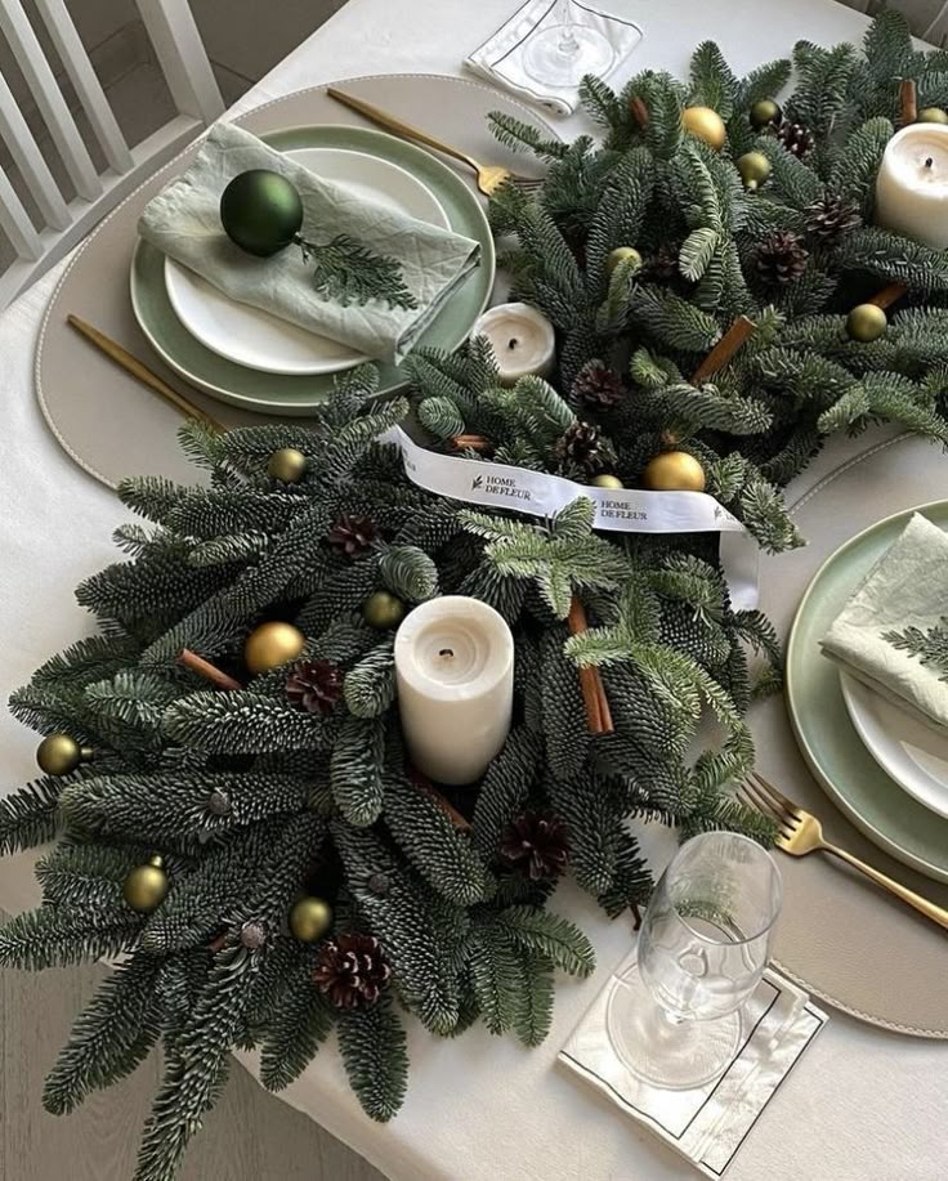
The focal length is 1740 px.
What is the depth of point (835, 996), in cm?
105.8
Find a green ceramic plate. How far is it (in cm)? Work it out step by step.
Location: (317, 387)
Endpoints: (168, 363), (479, 201)
Size in pixels = sqrt((479 - 168)**2 + (363 - 201)**2) = 351 px
True size ~ 25.7 cm
Depth = focal length * true size / size in pixels = 1740 * 25.7 / 351 = 127.4 cm
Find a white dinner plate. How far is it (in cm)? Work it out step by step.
Location: (278, 334)
Endpoints: (219, 354), (402, 169)
Size in pixels = sqrt((402 - 219)**2 + (354 - 169)**2) = 260 px
True size ~ 19.0 cm
Depth = focal length * true size / size in pixels = 1740 * 19.0 / 260 = 127.2 cm
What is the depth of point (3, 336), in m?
1.285
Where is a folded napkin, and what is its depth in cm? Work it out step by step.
Location: (287, 268)
Endpoints: (159, 193), (447, 299)
Size in pixels = sqrt((447 - 159)**2 + (299 - 193)**2) = 307 px
True size ~ 22.5 cm
Depth = focal length * true size / size in pixels = 1740 * 22.5 / 307 = 127.5 cm
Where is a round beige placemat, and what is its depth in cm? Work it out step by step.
Location: (102, 283)
Endpoints: (48, 423), (461, 79)
Size in pixels = sqrt((461 - 48)**2 + (423 - 79)**2) = 537 px
True size ~ 39.7 cm
Depth = focal length * true size / size in pixels = 1740 * 39.7 / 537 = 128.6 cm
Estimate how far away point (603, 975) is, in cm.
107.2
